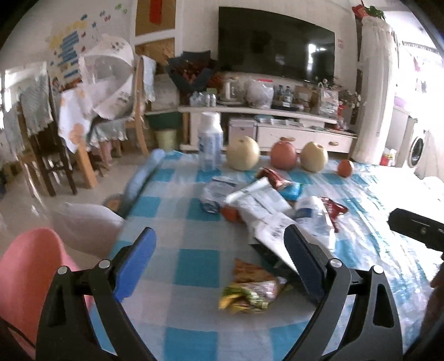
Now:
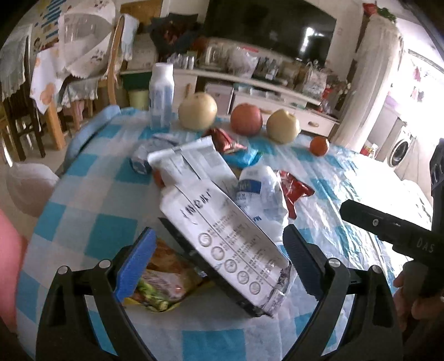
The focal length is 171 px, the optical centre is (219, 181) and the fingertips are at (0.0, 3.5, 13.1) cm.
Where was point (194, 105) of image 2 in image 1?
[241, 149]
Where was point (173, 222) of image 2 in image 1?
[266, 245]
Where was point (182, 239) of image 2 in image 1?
[271, 256]
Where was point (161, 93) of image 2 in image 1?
[212, 140]
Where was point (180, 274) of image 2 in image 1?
[273, 281]
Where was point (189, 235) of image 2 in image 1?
[277, 252]
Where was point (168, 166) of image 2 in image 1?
[245, 205]
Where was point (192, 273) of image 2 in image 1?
[277, 280]
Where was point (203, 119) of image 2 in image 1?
[250, 161]
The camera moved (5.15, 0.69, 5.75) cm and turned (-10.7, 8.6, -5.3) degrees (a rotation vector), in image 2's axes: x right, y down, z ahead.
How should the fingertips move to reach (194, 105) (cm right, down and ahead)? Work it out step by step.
Same point in image 1: (241, 149)
Lens distortion: too large to triangulate
Depth by eye ≈ 30.5 cm
Right of the camera ≈ -4.7 cm
Down from the camera ≈ -14.6 cm
From the fingertips = (right, down, depth) - fingertips = (-4.7, -14.6, 30.5) - (0.0, 3.5, 13.1) = (-4.7, -18.1, 17.4) cm
Between the fingers? no
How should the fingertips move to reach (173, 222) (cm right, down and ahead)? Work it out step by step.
Same point in image 1: (266, 245)
Lens distortion: too large to triangulate
Depth by eye ≈ 11.8 cm
Right of the camera ≈ -3.4 cm
Down from the camera ≈ 3.0 cm
From the fingertips = (right, down, depth) - fingertips = (-3.4, 3.0, 11.8) - (0.0, 3.5, 13.1) = (-3.4, -0.5, -1.3) cm
Between the fingers? maybe
